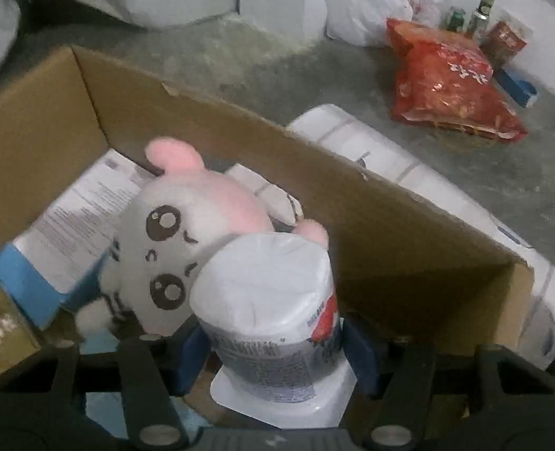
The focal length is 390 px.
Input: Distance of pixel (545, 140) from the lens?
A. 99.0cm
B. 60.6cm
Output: A
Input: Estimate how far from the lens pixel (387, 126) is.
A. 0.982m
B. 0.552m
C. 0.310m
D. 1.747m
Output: A
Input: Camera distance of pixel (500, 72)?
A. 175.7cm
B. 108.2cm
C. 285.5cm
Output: B
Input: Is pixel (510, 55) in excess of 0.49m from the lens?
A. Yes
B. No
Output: A
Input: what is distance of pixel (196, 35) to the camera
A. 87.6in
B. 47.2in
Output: B
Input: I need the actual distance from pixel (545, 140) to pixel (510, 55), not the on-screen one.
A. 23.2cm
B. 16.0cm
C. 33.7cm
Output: C
